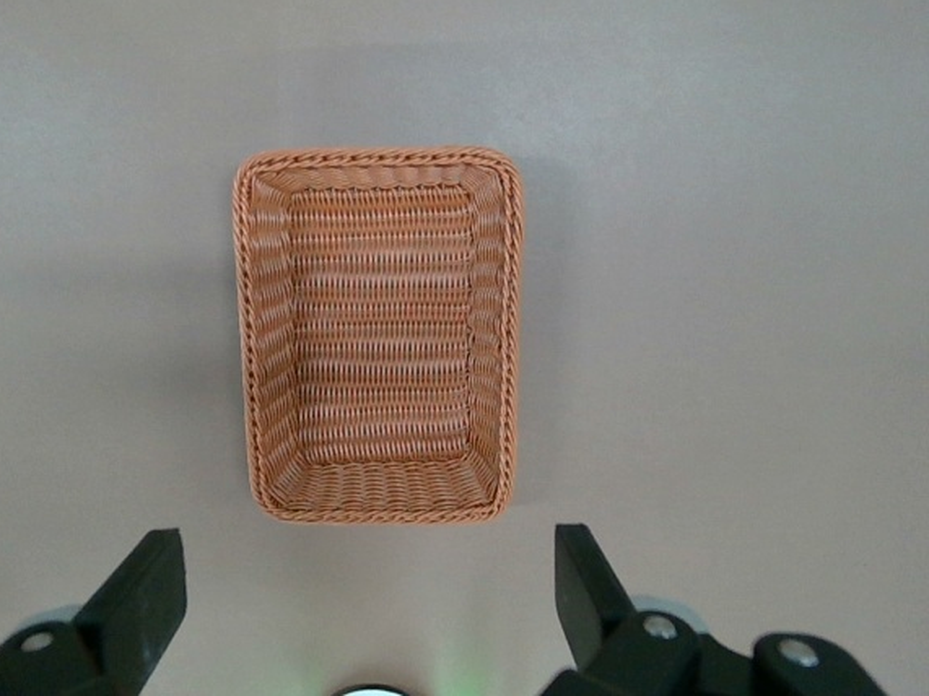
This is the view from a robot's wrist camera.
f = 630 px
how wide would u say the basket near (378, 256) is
Around 23.9cm across.
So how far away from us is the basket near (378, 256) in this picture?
That's 59.6cm.
